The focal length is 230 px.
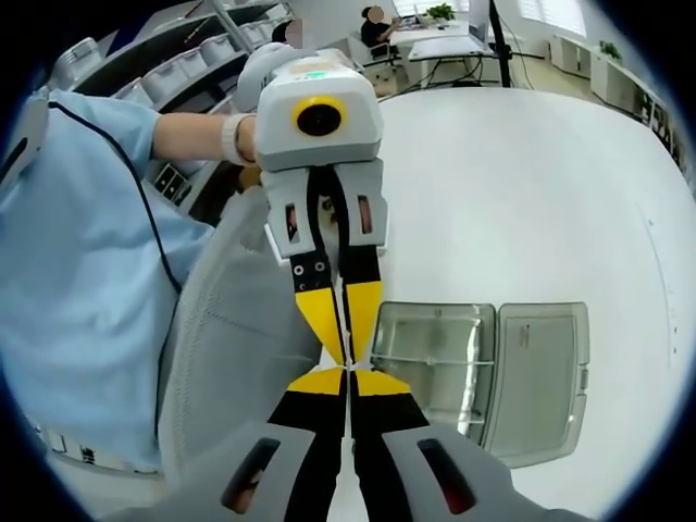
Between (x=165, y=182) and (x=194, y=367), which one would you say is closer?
(x=194, y=367)

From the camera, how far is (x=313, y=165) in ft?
0.457

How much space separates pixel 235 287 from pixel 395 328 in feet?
0.642

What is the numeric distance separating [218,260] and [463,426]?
0.323m

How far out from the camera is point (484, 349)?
0.195 meters

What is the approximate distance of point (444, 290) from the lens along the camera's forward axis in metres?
0.249

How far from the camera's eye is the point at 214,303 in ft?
0.773

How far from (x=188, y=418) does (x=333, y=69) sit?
339 millimetres

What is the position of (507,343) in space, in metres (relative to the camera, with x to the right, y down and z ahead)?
(0.149, 0.072, 0.171)

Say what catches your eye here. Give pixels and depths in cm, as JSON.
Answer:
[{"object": "box", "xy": [435, 371], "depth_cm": 21.1}]

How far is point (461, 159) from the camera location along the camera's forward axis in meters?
0.328

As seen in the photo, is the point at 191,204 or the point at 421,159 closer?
the point at 421,159

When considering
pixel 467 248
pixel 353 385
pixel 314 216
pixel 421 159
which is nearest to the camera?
pixel 353 385

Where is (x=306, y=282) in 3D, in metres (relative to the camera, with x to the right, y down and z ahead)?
(-0.024, 0.009, 0.127)

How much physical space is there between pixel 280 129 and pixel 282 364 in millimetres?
282

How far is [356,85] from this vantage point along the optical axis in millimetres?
85

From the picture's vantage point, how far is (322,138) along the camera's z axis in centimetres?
11.2

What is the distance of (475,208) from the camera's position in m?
0.279
